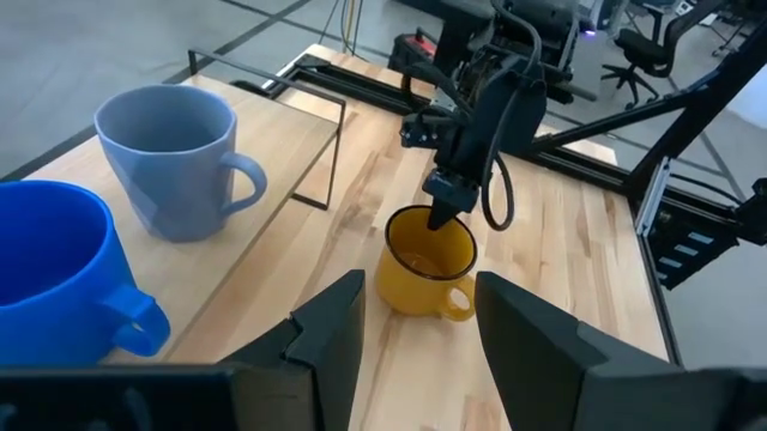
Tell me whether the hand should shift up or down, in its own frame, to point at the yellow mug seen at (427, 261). Down
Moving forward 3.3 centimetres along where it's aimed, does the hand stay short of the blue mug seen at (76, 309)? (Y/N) Y
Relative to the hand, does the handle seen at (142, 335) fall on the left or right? Left
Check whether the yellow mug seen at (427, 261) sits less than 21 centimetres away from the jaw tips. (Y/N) N
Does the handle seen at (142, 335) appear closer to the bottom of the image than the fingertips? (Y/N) Y
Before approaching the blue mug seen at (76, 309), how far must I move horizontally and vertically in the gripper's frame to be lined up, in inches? 6.4 inches to the left, then 2.0 inches down
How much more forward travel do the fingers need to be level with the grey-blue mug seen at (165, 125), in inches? 7.9 inches
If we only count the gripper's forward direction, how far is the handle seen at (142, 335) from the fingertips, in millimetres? 73 millimetres
